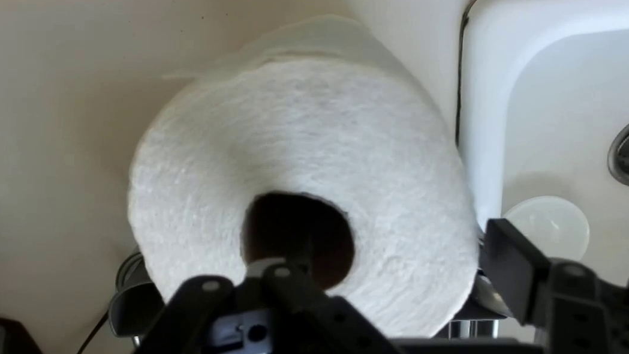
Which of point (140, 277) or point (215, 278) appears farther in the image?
point (140, 277)

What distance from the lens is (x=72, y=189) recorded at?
1.522ft

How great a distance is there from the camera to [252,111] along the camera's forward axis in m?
0.136

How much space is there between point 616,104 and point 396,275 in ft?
1.954

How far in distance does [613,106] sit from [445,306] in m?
0.581

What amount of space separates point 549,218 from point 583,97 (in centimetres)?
17.3

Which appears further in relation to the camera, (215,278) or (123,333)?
(123,333)

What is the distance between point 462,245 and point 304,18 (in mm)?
294

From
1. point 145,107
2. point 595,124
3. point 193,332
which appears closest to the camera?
point 193,332

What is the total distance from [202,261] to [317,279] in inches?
1.69

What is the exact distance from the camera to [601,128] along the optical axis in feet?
2.007

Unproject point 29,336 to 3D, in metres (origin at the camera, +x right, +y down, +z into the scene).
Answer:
(-0.355, 0.199, 0.545)

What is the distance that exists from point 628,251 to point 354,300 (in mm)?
706

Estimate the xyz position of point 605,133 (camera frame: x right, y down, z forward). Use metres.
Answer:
(0.408, -0.061, 0.615)

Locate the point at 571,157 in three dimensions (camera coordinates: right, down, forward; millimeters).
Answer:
(366, -28, 627)

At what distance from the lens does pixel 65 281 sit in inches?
20.12

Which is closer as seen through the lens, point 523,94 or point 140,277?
point 140,277

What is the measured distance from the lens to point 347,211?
0.150 m

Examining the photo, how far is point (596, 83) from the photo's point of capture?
1.919ft

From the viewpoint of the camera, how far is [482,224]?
44.9cm

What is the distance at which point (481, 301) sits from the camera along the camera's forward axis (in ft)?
1.032

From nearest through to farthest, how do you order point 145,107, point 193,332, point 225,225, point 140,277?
point 193,332 → point 225,225 → point 140,277 → point 145,107

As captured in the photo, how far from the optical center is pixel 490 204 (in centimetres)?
44.1
